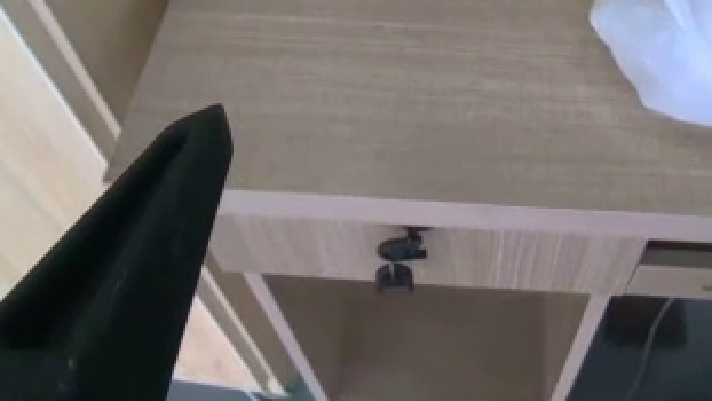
From this vantage point, how far off is the spot at (76,179)? Reply in plain English.
Roughly 0.571m from the viewpoint.

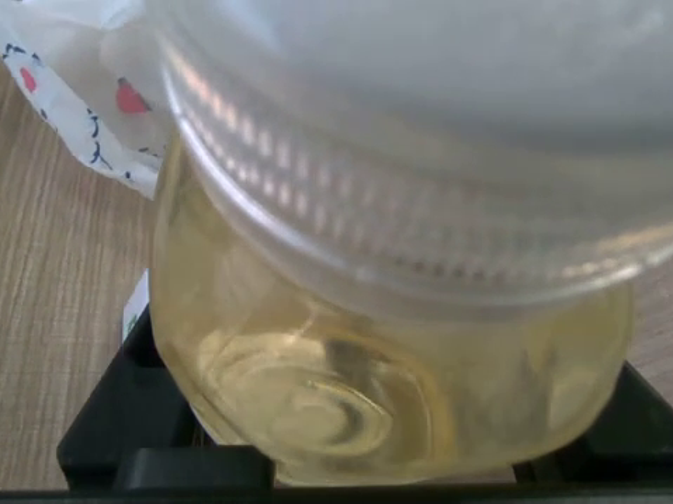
From this vantage point, how far off is the spot at (27,54)? Reply in plain English.
Roughly 0.215m from the viewpoint.

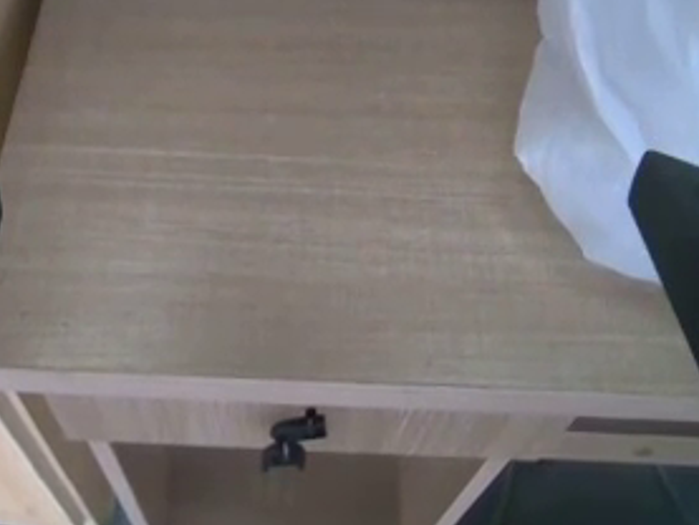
From this vantage point, how far off is the spot at (107,127)? Reply in plain English.
Roughly 0.441m from the viewpoint.

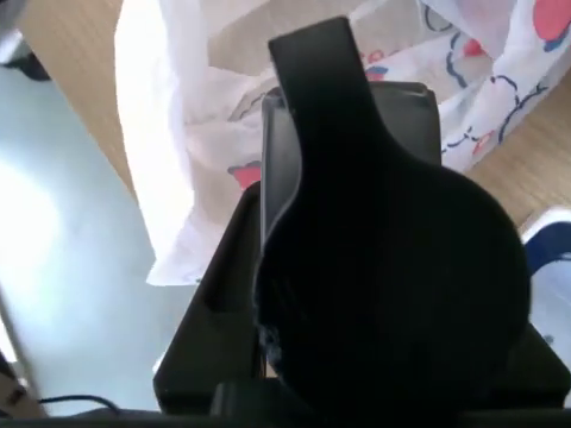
From this vantage point, how far off is the shopping bag @ (180,155)? Reply in plain English.
Roughly 0.228m from the viewpoint.

